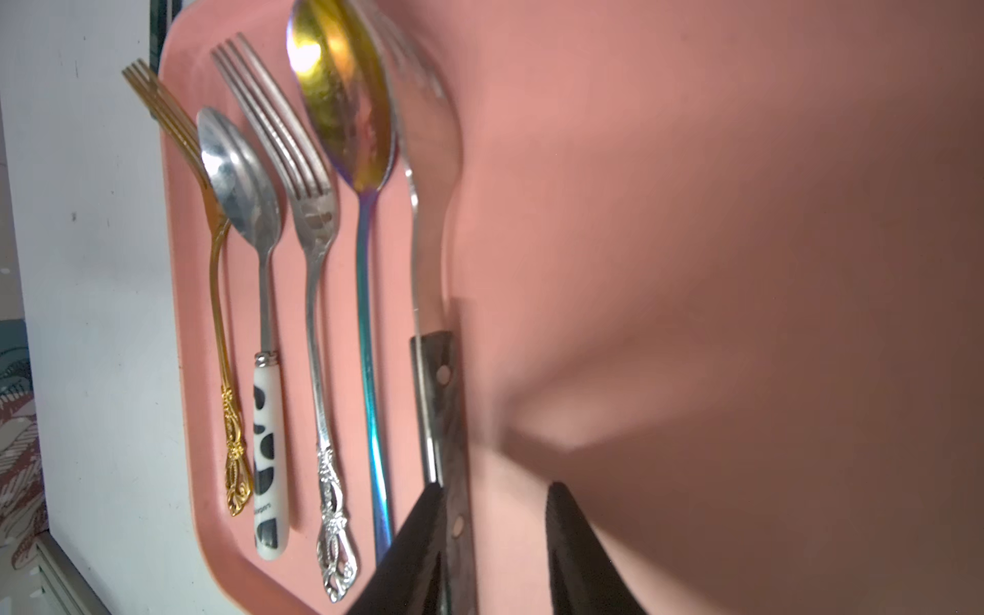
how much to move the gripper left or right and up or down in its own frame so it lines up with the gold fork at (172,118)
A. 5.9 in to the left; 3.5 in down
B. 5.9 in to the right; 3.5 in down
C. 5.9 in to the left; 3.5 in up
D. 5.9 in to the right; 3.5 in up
C
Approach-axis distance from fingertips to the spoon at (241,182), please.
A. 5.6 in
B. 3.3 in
B
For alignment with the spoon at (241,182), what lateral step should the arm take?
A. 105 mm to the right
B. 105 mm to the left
B
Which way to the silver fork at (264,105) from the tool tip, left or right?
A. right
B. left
B
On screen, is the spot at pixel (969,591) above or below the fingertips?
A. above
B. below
B
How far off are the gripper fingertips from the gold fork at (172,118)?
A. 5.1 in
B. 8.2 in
B
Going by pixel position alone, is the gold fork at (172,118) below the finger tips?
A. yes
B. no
B
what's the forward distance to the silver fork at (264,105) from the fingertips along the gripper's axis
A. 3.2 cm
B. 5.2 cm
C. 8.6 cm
C
